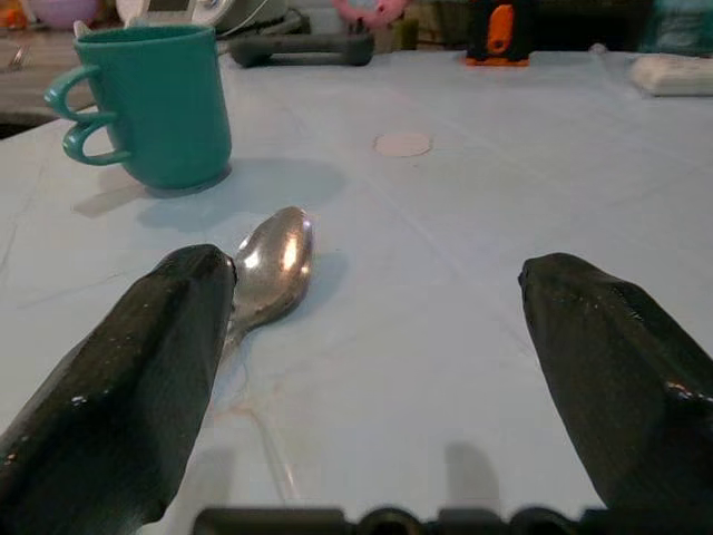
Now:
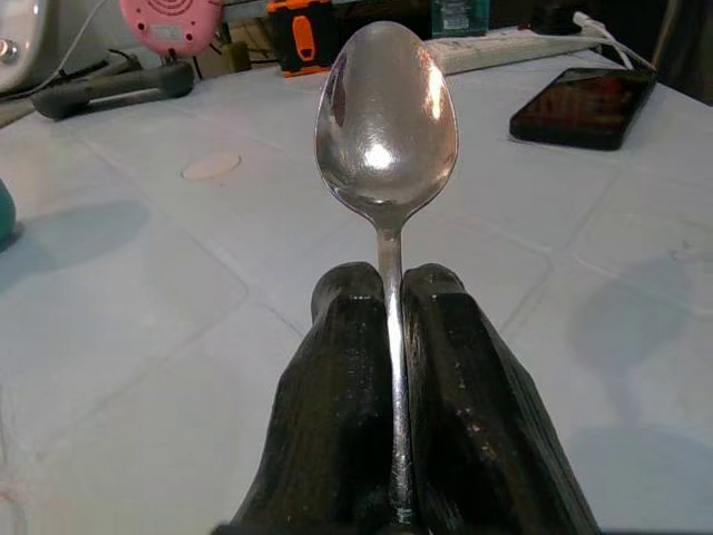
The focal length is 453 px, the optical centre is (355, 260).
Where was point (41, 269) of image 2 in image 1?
[252, 208]
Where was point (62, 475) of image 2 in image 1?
[297, 409]
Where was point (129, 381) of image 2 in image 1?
[348, 339]
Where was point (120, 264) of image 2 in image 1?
[325, 222]
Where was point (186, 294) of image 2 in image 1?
[393, 268]
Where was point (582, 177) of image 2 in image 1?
out of view
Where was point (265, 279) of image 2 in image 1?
[473, 272]
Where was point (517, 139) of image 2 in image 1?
out of view
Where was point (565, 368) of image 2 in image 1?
out of view
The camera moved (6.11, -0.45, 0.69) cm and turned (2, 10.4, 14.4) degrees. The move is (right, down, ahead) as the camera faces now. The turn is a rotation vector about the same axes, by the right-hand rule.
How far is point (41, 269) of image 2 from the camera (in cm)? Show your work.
Same point in image 1: (252, 208)
Lens distortion: small
Corrected for the turn = (252, 208) rotated by (-2, -10.4, -14.4) degrees = (153, 261)
Disparity in x = 153 - 41 = 112 px
Pixels from centre = 153 - 355 = -202 px
Depth = (focal length × move right - pixels from centre × move ahead) / disparity = (453 × 6.11 - (-202) × 0.69) / 112 = (2767.83 - (-139.38)) / 112 = 2907.21 / 112 = 26.0 cm
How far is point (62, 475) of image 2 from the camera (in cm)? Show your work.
Same point in image 1: (297, 409)
Lens distortion: small
Corrected for the turn = (297, 409) rotated by (-2, -10.4, -14.4) degrees = (254, 453)
Disparity in x = 254 - 62 = 192 px
Pixels from centre = 254 - 355 = -101 px
Depth = (focal length × move right - pixels from centre × move ahead) / disparity = (453 × 6.11 - (-101) × 0.69) / 192 = (2767.83 - (-69.69)) / 192 = 2837.52 / 192 = 14.8 cm
